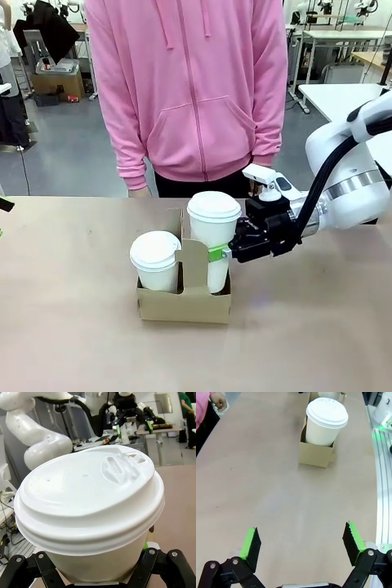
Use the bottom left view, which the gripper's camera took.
Judging from the image, how far is the lidded cup @ (90, 510) from pixel (167, 537)?
A) 6.1 inches
B) 12.6 inches
C) 8.7 inches
B)
Which is farther away in this picture, pixel (2, 472) or pixel (72, 570)?
A) pixel (72, 570)
B) pixel (2, 472)
B)
Which is nearer in depth, pixel (68, 495) or pixel (193, 571)?
A) pixel (193, 571)
B) pixel (68, 495)
B)
Give me the direct distance from pixel (193, 571) to pixel (43, 507).
A) 7.8 inches
B) 11.7 inches
B)
Is the camera more than 5.2 inches away from the lidded cup @ (90, 510)?
A) No
B) Yes
A)
